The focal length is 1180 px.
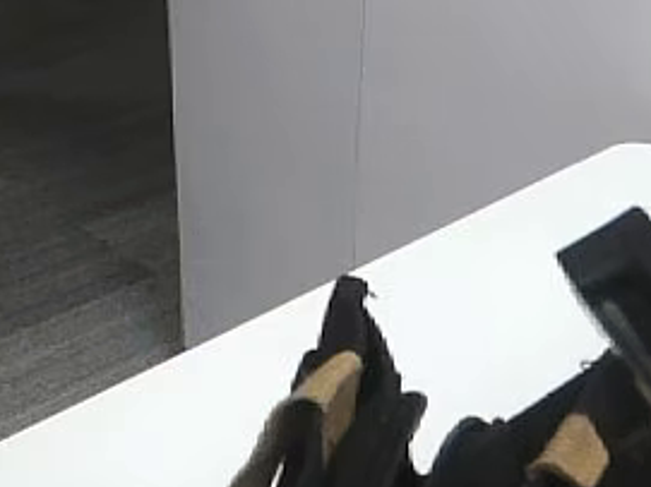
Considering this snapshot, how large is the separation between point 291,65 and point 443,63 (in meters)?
0.235

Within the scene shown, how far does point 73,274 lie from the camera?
2.019 metres

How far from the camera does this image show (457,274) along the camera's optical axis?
64.0cm

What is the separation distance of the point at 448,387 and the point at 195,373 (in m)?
0.120

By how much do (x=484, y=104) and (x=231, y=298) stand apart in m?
0.589

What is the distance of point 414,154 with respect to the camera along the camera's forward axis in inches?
41.62

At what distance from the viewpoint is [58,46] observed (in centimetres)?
290.7

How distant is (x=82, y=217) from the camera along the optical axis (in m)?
2.193

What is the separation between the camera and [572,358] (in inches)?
22.67

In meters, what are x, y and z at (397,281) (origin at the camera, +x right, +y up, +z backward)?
(0.039, -0.021, -0.634)

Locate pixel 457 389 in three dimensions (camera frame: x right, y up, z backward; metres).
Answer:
(0.063, -0.070, -0.555)

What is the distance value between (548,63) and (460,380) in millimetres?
400

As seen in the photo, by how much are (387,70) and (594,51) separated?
9.71 inches

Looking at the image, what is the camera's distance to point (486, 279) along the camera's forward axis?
635 millimetres

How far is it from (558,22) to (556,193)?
20.4cm

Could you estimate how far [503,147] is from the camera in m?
0.959

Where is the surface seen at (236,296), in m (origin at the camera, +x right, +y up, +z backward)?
(-0.110, -0.065, -1.450)

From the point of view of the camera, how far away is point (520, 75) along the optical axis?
919 millimetres
